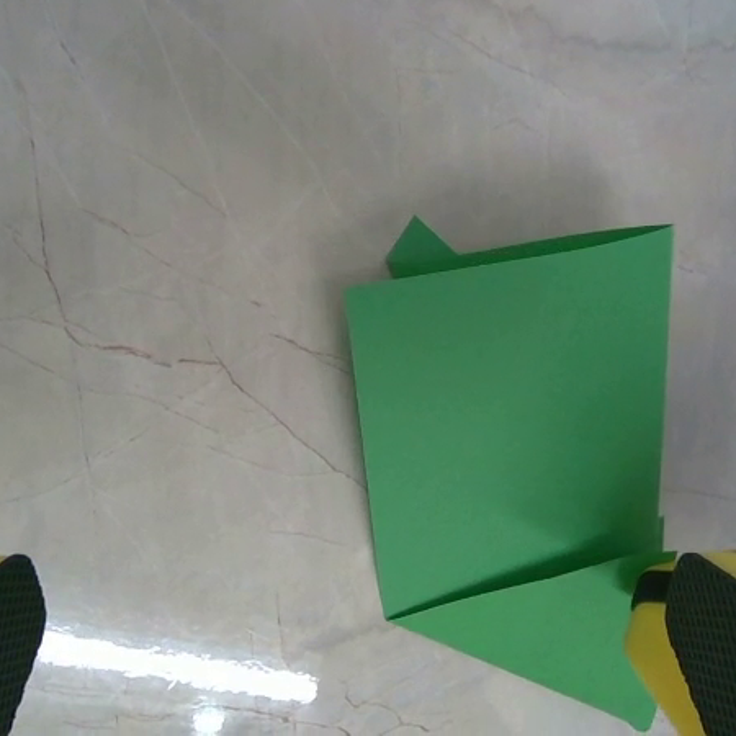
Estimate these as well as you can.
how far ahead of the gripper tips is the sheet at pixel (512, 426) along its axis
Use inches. 3.5 in more.
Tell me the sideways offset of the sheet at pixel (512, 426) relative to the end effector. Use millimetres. Roughly 48 mm right.
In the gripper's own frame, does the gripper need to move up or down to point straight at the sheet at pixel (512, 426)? The gripper should go down.
